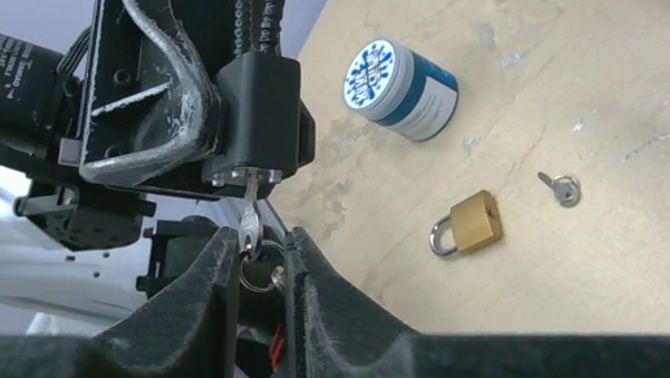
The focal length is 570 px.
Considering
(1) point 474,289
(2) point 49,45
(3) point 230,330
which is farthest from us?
(2) point 49,45

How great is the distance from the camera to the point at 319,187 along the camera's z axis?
58.8 cm

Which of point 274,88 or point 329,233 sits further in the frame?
point 329,233

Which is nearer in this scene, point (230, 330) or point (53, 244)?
point (230, 330)

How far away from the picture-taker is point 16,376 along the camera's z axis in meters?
0.031

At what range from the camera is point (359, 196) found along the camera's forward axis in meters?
0.532

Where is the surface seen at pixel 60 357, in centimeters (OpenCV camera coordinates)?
(-1.7, 1.1, 3.3)

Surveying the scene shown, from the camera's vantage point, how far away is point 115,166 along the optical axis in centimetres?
17.5

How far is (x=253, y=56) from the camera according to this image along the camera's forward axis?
139 millimetres

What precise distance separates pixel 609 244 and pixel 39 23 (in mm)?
594

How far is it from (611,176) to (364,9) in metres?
0.355

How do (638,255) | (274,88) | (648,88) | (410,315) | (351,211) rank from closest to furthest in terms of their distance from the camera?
1. (274,88)
2. (638,255)
3. (648,88)
4. (410,315)
5. (351,211)

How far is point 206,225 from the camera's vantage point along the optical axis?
493mm

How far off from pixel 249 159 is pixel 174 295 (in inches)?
1.98

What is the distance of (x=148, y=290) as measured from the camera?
446 mm

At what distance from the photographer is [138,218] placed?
1.093 feet

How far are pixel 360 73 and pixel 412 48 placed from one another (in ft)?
0.314

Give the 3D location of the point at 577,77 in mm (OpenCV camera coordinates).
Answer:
(157, -74, 389)

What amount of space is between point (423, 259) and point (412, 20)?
0.239 m

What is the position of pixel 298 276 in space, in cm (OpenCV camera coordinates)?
(-0.7, 1.7, 10.7)

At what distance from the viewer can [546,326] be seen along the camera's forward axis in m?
0.353

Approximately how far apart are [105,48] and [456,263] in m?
0.298

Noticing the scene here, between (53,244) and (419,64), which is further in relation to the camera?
(419,64)
